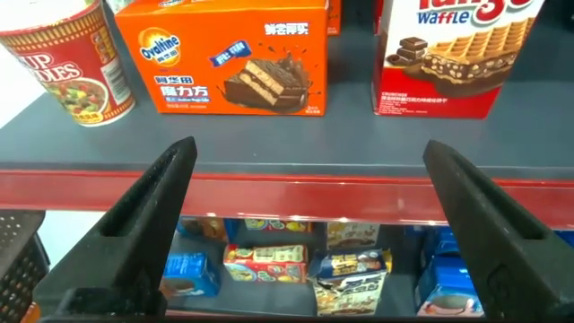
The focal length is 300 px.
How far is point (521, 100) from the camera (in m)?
0.270
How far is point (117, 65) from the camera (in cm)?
28.3
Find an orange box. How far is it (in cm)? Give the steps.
Location: (228, 58)
Opposite edges: (133, 57), (326, 57)
Size in the image = 326 - 133 = 193 px
True size: about 16.8 cm
Distance = focal length * true size / size in the image = 300 * 16.8 / 193 = 26.1 cm
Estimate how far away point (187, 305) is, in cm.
56.1
